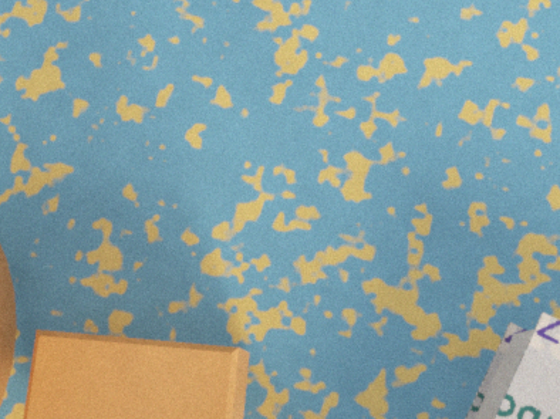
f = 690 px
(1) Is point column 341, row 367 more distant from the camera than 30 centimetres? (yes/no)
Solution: No.
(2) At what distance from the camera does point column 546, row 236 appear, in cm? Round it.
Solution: 15
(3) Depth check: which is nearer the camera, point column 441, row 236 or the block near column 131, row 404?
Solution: block near column 131, row 404
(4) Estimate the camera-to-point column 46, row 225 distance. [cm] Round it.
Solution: 15
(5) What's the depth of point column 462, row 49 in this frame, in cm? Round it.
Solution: 16
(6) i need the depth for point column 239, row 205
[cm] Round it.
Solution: 15
